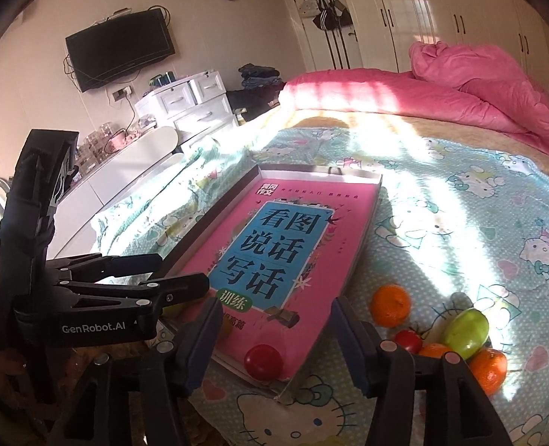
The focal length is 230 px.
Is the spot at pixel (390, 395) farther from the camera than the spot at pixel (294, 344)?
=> no
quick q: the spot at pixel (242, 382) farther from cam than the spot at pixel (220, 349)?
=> no
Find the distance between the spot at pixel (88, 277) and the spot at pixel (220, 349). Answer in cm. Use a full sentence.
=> The actual distance between the spot at pixel (88, 277) and the spot at pixel (220, 349) is close to 14.0 cm.
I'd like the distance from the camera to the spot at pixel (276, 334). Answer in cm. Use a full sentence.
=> In camera coordinates, the spot at pixel (276, 334) has a depth of 19.7 cm.
